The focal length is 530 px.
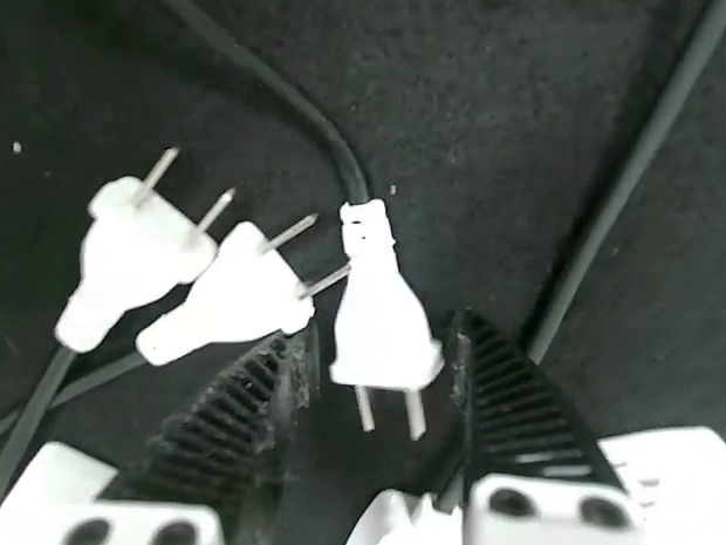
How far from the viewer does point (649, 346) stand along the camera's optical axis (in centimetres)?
13.1

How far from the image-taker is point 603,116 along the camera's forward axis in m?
0.11

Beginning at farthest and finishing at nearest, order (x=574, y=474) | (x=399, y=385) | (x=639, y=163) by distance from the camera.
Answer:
(x=399, y=385) → (x=639, y=163) → (x=574, y=474)

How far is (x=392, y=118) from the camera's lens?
10.5 cm

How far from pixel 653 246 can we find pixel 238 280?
0.302 ft

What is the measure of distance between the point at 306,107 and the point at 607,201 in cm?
6.6

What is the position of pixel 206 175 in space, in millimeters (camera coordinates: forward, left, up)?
(109, 32, 20)

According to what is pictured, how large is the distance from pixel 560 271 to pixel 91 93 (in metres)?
0.10

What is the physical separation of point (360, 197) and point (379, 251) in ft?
0.04

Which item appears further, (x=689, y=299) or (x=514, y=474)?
(x=689, y=299)

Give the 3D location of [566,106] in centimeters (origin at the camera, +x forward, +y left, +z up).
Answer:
(10.5, -4.0, 3.3)

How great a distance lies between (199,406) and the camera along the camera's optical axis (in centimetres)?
9.9

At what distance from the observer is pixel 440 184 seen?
111 millimetres

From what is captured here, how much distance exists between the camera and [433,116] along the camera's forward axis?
0.10m

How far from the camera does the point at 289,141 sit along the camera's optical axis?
4.19 inches

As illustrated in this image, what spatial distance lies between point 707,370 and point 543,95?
0.08 meters

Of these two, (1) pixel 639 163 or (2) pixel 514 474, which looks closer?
(2) pixel 514 474

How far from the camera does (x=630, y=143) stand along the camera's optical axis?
10.9 centimetres

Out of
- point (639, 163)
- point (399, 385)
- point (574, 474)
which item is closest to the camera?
point (574, 474)

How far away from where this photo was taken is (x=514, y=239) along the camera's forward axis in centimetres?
11.7

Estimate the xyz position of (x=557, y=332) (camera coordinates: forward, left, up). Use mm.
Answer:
(129, -47, -14)

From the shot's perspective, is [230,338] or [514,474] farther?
[230,338]

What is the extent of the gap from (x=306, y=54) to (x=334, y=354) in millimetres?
68
